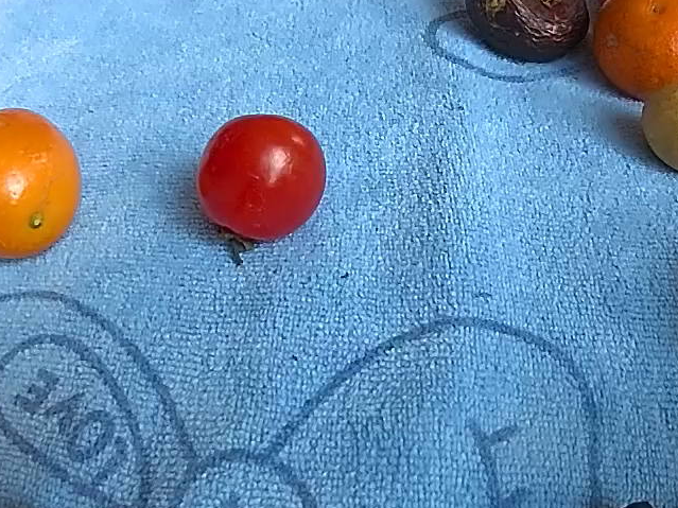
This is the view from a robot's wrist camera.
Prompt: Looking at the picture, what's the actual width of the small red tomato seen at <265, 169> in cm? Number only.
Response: 2.7

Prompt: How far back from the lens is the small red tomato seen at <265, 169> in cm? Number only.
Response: 13.4

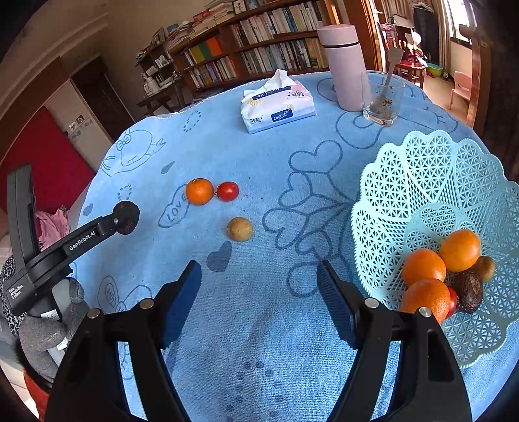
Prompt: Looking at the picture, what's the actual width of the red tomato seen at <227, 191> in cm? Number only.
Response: 2.9

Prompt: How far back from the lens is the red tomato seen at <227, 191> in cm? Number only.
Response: 25.0

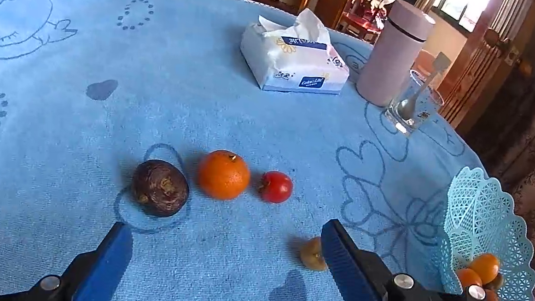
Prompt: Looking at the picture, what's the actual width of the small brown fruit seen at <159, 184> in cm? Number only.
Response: 4.2

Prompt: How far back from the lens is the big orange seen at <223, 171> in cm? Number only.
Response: 20.4

